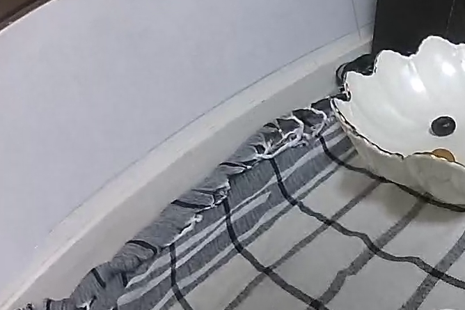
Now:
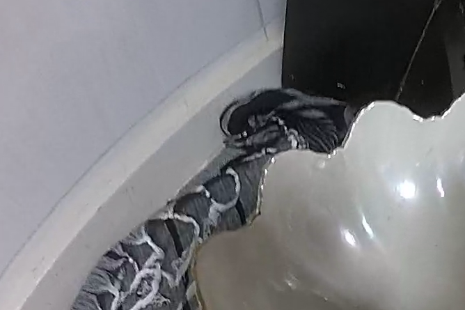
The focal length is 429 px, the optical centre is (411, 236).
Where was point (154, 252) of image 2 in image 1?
[298, 124]
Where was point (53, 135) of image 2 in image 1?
[242, 52]
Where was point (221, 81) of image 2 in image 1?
[336, 53]
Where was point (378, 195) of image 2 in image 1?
[435, 75]
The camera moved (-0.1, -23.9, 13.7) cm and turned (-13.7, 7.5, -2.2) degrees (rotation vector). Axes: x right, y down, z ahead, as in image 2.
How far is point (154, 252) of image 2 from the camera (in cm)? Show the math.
Match in image 1: (298, 124)
Lens distortion: too large to triangulate
Depth by eye ≈ 24.8 cm
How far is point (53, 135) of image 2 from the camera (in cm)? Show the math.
Match in image 1: (242, 52)
Lens distortion: too large to triangulate
Depth by eye ≈ 19.5 cm
